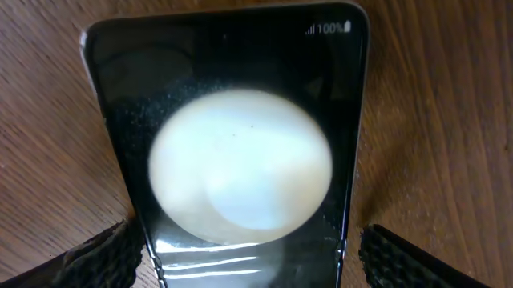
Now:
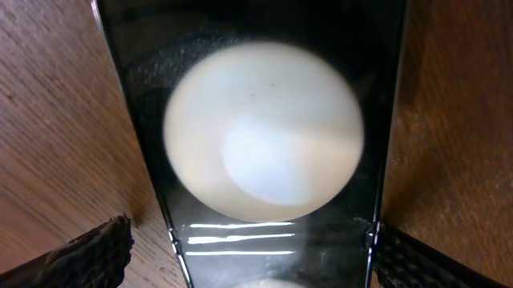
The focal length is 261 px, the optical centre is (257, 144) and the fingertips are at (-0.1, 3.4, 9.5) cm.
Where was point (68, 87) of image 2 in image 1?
[26, 133]
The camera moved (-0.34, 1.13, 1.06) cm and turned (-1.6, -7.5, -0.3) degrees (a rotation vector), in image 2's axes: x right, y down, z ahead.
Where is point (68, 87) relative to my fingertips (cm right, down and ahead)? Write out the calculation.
Match in image 1: (26, 133)
Lens distortion: small
With the camera's turn undone = (26, 133) rotated by (1.6, 7.5, 0.3) degrees = (81, 126)
Parallax in y = 126 - 87 = 39 px
Pixels from centre = 126 - 144 = -18 px
Depth = (focal length * move down - pixels from centre * move ahead) / parallax = (261 * 1.13 - (-18) * 1.06) / 39 = (294.93 - (-19.08)) / 39 = 314.01 / 39 = 8.1 cm
Right of the camera = (x - centre x) * depth / focal length = (68 - 257) * 8.1 / 261 = -5.9 cm
Down from the camera = (y - centre y) * depth / focal length = (87 - 144) * 8.1 / 261 = -1.8 cm
Offset = (right, down, depth) - fingertips = (-5.9, -1.8, 8.1) - (-0.1, 3.4, 9.5) = (-5.8, -5.2, -1.4) cm
Is that point where the fingertips would close? no
